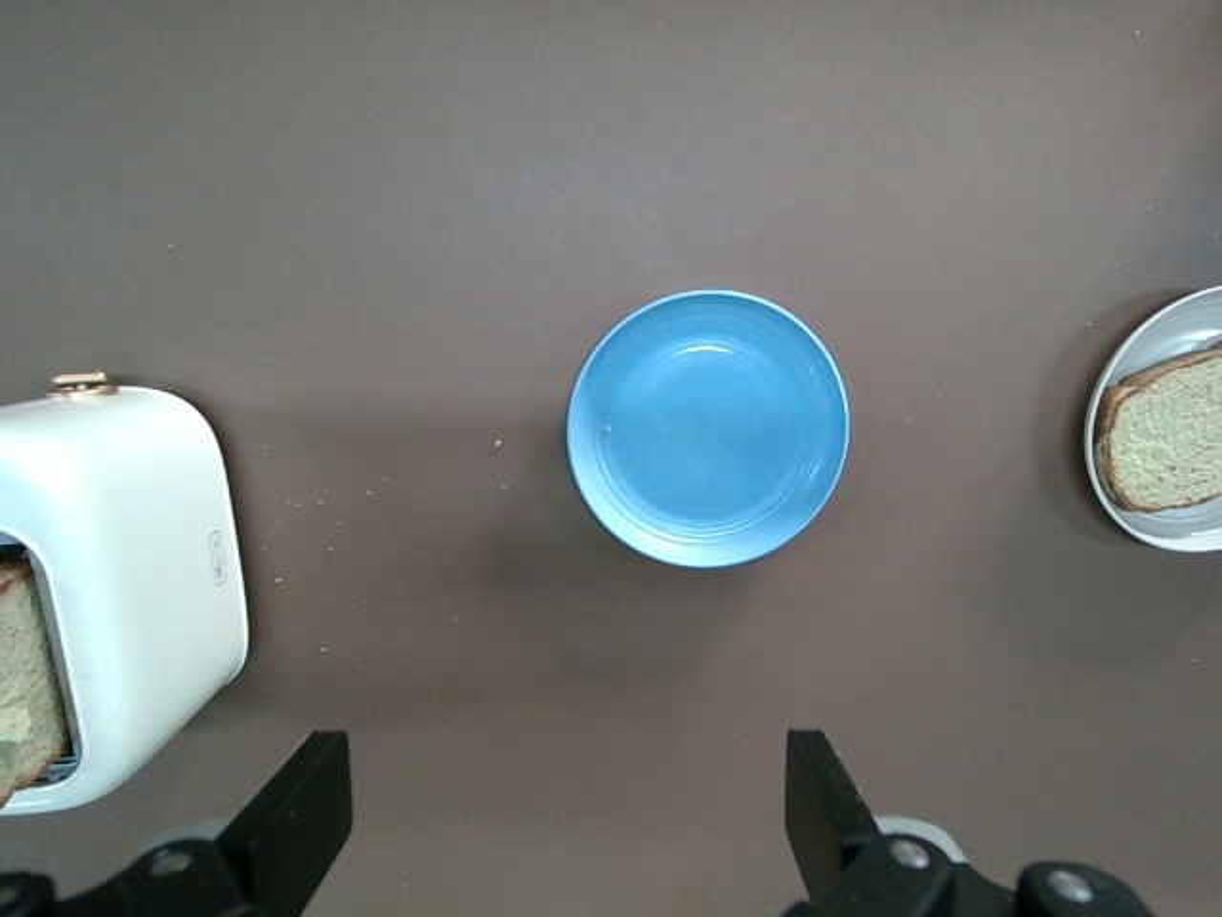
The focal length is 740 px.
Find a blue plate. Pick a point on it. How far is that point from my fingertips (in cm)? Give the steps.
Where the fingertips would meet: pixel (570, 746), depth ≈ 16.4 cm
Blue plate: pixel (711, 402), depth ≈ 53.0 cm
Ahead = object depth − fingertip depth = 53.0 − 16.4 = 36.6 cm
Right of the fingertips ≈ 7.7 cm
Down from the fingertips ≈ -10.8 cm
Distance = √(ahead² + right² + down²) = √(36.6² + 7.7² + (-10.8)²) = 38.9 cm
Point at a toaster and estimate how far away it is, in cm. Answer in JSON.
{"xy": [117, 505], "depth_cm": 40.6}
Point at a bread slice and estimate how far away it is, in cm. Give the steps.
Position in the image: (1159, 419)
Edge pixels: (1158, 363), (1158, 511)
Apparent size = 511 − 363 = 148 px
True size ≈ 10.8 cm
Distance from the camera = focal length × true size / apparent size = 740 × 10.8 / 148 = 54.0 cm
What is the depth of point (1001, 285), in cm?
52.6
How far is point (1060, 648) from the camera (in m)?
0.594
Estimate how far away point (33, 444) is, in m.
0.378
